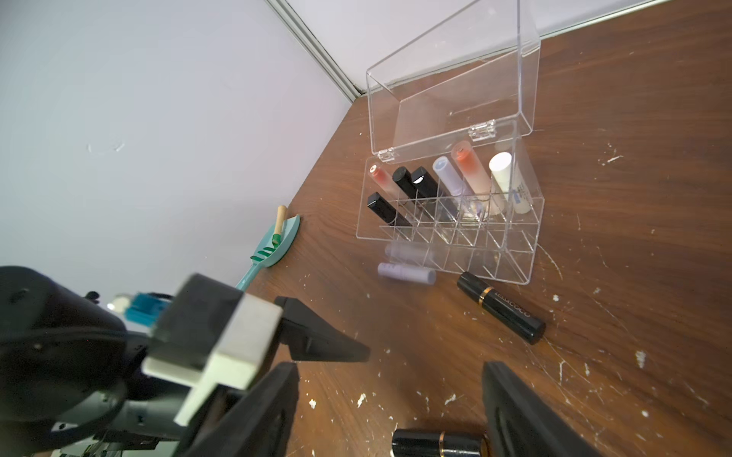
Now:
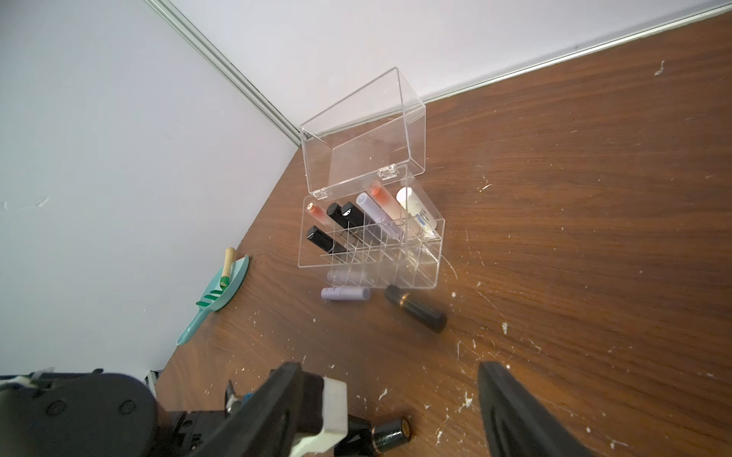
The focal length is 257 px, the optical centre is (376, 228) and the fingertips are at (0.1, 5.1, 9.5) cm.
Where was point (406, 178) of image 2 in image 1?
[507, 140]
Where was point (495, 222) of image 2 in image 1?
[628, 210]
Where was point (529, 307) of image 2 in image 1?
[688, 339]
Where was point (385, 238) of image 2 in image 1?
[462, 215]
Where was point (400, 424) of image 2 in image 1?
[478, 442]
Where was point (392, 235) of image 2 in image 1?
[470, 212]
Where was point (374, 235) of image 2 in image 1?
[447, 210]
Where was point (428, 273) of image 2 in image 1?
[519, 265]
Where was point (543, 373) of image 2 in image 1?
[713, 440]
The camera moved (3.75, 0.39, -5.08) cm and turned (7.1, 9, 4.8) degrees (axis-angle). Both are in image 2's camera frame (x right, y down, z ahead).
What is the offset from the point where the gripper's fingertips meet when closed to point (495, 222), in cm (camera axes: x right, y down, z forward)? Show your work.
Same point in image 1: (628, 210)
Lens distortion: small
With the camera's turn undone = (628, 210) rotated by (-7.1, -9, -4.8) degrees = (557, 225)
Parallax in x = 557 - 495 = 62 px
Pixels from centre = 557 - 376 = 181 px
Depth = (focal length * move right - pixels from centre * move ahead) / parallax = (257 * 3.75 - 181 * (-5.08)) / 62 = (963.75 - (-919.48)) / 62 = 1883.23 / 62 = 30.4 cm
Right of the camera = (x - centre x) * depth / focal length = (495 - 376) * 30.4 / 257 = 14.1 cm
Down from the camera = (y - centre y) * depth / focal length = (222 - 228) * 30.4 / 257 = -0.7 cm
From the fingertips = (right, down, depth) - fingertips = (14.1, -0.7, 30.4) - (0.1, 5.1, 9.5) = (14.0, -5.8, 20.9) cm
Between the fingers? no
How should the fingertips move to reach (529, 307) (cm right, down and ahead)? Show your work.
Same point in image 1: (688, 339)
Lens distortion: small
With the camera's turn undone = (688, 339) rotated by (-7.1, -9, -4.8) degrees = (624, 335)
Parallax in x = 624 - 529 = 95 px
Pixels from centre = 624 - 376 = 248 px
Depth = (focal length * move right - pixels from centre * move ahead) / parallax = (257 * 3.75 - 248 * (-5.08)) / 95 = (963.75 - (-1259.84)) / 95 = 2223.59 / 95 = 23.4 cm
Right of the camera: about 13.9 cm
Down from the camera: about 6.8 cm
From the fingertips = (right, down, depth) - fingertips = (13.9, 6.8, 23.4) - (0.1, 5.1, 9.5) = (13.8, 1.7, 13.9) cm
Between the fingers? no
